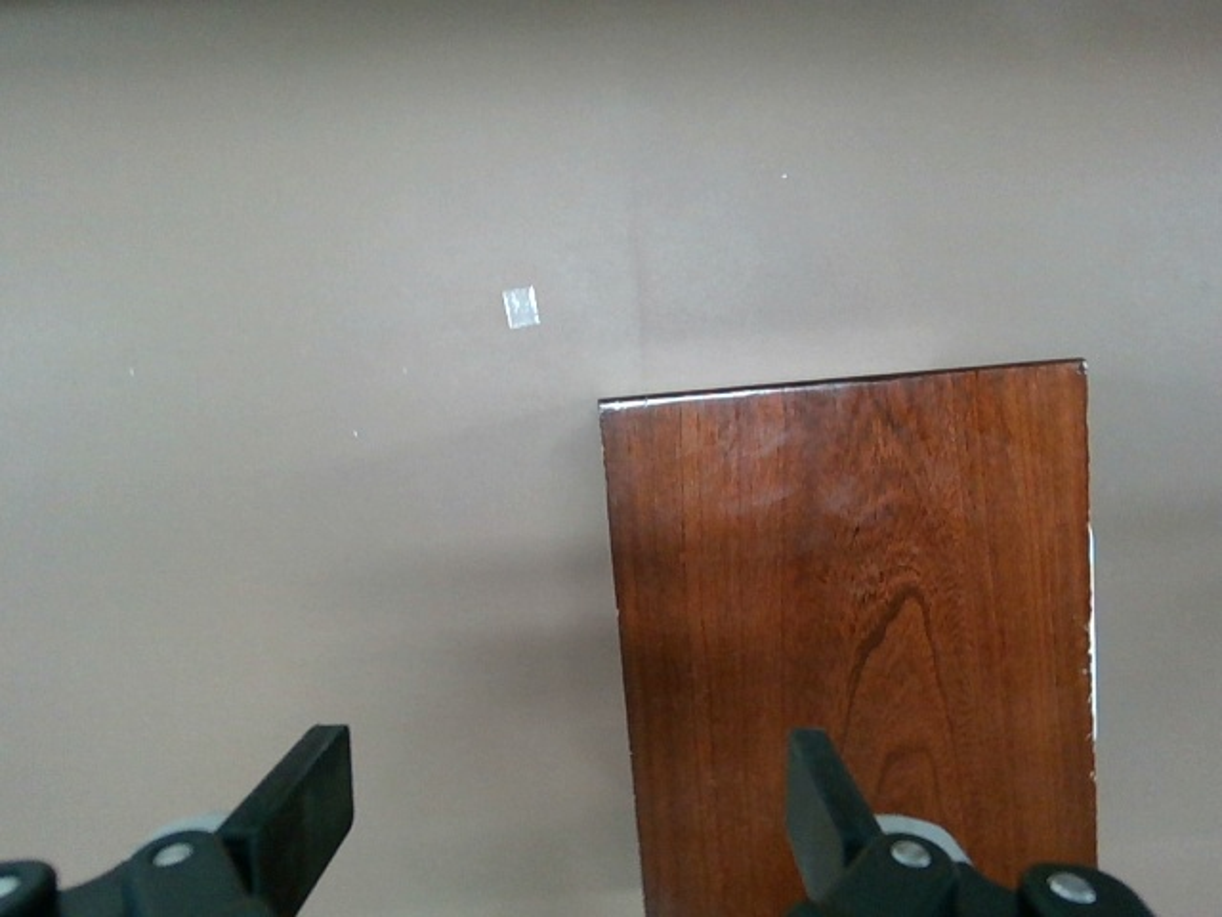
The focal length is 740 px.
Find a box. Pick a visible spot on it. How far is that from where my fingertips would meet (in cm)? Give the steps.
Where the fingertips would meet: at (570, 746), depth ~ 16.4 cm
Box: at (860, 631), depth ~ 39.4 cm
Forward = object depth - fingertip depth = 39.4 - 16.4 = 23.0 cm
Right of the fingertips ~ 14.0 cm
Down from the fingertips ~ 2.6 cm
Distance = sqrt(forward**2 + right**2 + down**2) = sqrt(23.0**2 + 14.0**2 + 2.6**2) = 27.1 cm
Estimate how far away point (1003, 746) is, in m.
0.40
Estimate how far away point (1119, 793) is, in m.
0.63
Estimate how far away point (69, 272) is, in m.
0.57
